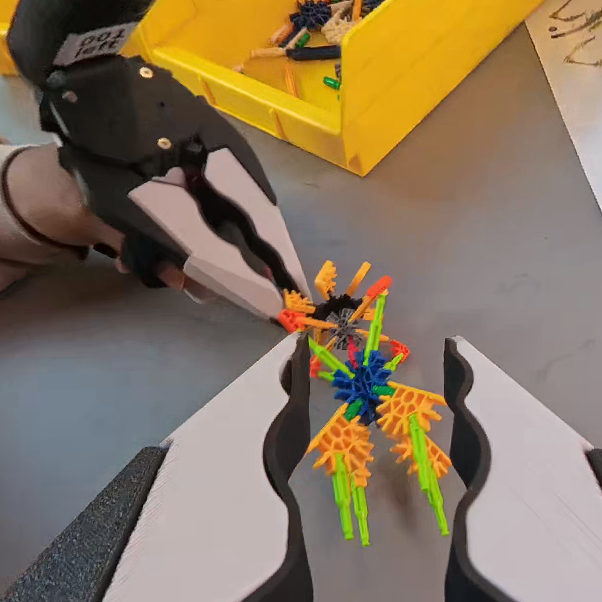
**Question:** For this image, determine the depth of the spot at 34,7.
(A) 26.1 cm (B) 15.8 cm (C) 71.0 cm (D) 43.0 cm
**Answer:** (A) 26.1 cm

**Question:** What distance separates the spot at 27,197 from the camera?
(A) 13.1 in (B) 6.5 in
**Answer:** (A) 13.1 in

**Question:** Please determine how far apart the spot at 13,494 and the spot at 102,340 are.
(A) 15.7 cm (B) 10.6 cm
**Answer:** (B) 10.6 cm

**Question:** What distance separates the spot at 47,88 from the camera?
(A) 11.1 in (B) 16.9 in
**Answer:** (A) 11.1 in

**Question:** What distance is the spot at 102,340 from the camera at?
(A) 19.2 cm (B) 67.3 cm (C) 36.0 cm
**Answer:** (C) 36.0 cm

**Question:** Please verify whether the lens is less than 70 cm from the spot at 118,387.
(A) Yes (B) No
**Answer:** (A) Yes

